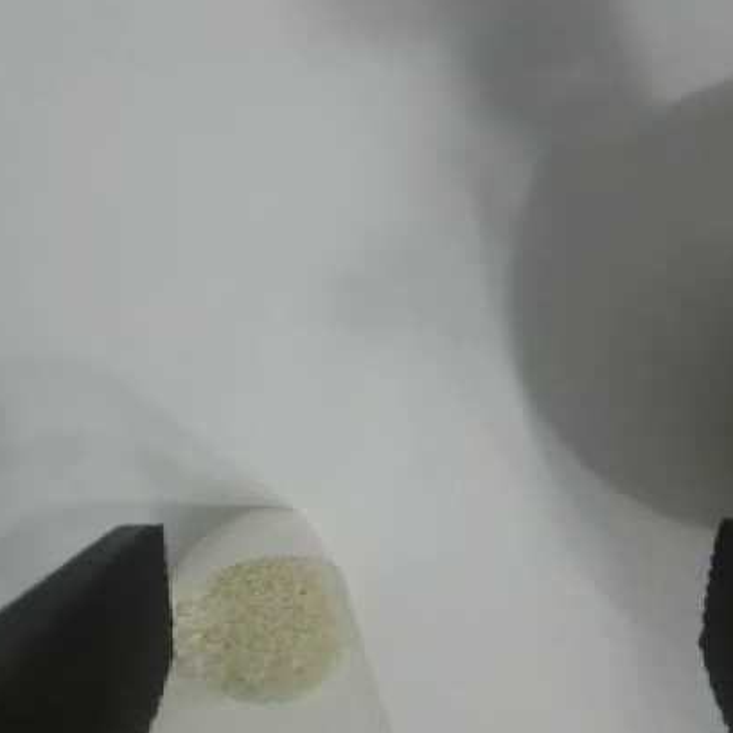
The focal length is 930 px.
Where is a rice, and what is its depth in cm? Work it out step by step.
Pixel: (257, 624)
Opposite edges: (264, 557), (264, 701)
Apparent span = 701 − 557 = 144 px
Actual span ≈ 4.8 cm
Distance from the camera = focal length × actual span ÷ apparent span = 930 × 4.8 ÷ 144 = 31.0 cm
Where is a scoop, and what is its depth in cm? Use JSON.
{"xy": [264, 683], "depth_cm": 30.4}
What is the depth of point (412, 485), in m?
0.326
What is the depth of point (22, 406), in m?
0.296
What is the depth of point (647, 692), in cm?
35.2
